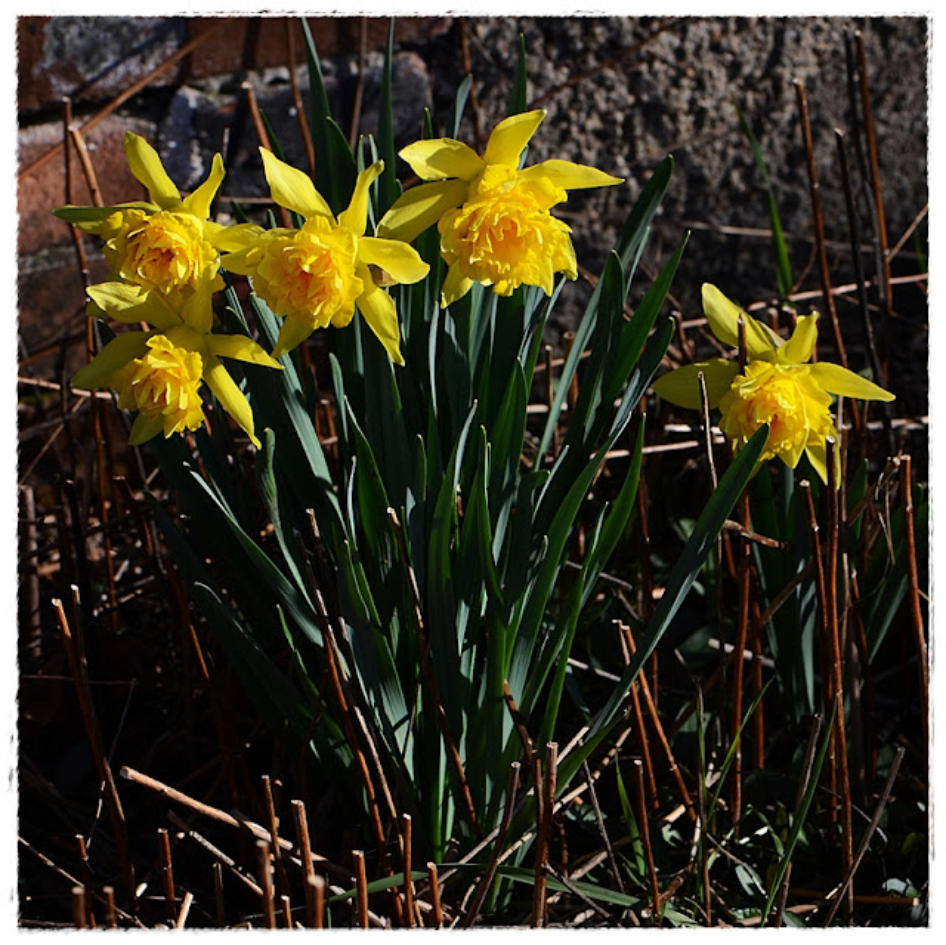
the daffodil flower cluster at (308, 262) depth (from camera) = 58.3 cm
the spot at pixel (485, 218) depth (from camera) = 59.5 cm
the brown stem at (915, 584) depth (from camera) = 70.1 cm
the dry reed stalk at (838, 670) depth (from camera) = 66.9 cm
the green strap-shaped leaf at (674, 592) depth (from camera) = 66.5 cm
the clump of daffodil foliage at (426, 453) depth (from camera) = 68.0 cm
